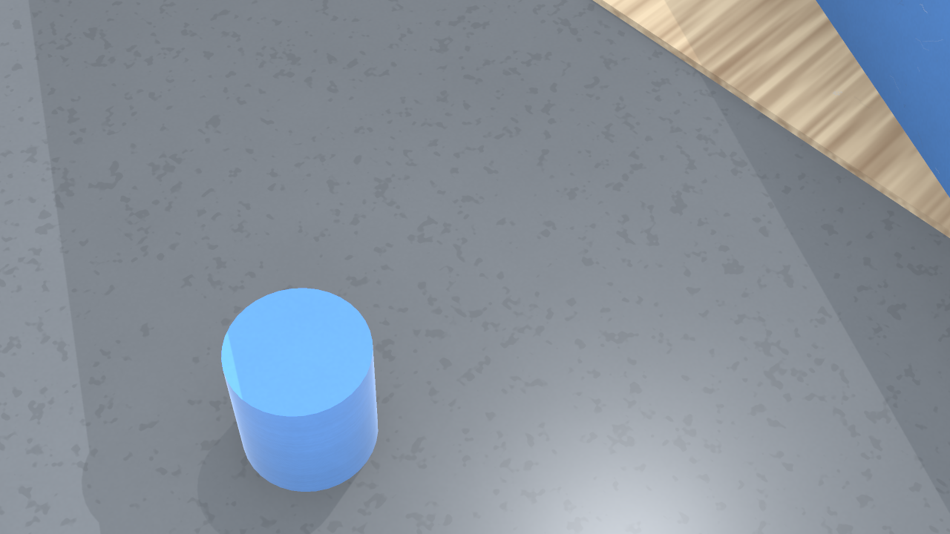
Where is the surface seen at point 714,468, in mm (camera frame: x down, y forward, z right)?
(36, 214, 43)

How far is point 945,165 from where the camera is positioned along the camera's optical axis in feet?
0.816

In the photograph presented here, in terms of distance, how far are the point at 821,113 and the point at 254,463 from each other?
0.469 feet

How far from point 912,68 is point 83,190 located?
0.570ft

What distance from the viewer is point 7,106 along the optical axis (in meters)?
0.258

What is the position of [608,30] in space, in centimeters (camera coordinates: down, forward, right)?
(-5.5, 27.8, 3.1)

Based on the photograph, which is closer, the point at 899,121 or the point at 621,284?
the point at 621,284

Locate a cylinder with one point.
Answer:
[303,388]

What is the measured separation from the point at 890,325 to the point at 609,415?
0.060 metres

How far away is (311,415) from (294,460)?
0.051 ft

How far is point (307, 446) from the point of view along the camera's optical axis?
0.195m

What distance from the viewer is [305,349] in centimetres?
19.3

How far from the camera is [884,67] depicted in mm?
262

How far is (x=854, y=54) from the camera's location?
27.3cm

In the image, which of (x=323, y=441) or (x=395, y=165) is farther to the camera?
(x=395, y=165)

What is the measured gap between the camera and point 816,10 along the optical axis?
28.2 cm

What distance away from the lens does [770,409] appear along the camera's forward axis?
22.1 centimetres

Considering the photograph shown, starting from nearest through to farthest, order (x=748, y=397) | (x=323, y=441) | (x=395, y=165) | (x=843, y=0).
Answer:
(x=323, y=441) → (x=748, y=397) → (x=395, y=165) → (x=843, y=0)
